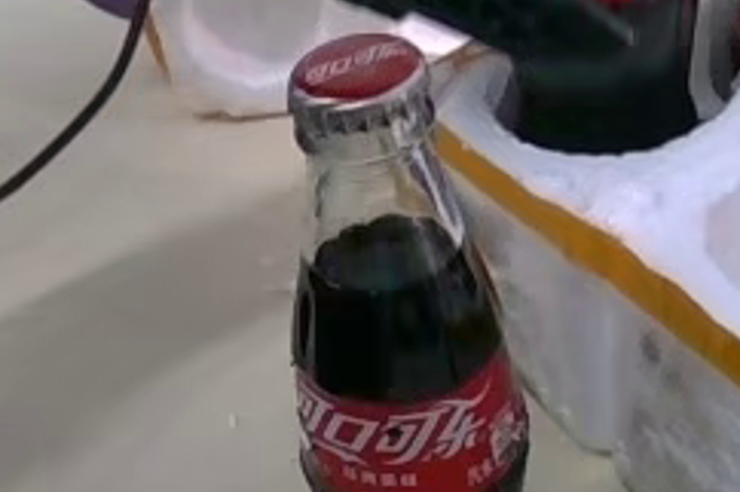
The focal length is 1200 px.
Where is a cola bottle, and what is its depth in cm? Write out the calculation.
Location: (408, 389)
Edges: (298, 367), (505, 353)
Apparent size = √((505 - 298)² + (367 - 353)²) = 207 px
Actual size ≈ 4.7 cm
Distance from the camera = focal length · actual size / apparent size = 1200 · 4.7 / 207 = 27.2 cm
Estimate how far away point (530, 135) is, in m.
0.34
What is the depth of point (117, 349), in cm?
45.4
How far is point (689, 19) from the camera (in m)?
0.32
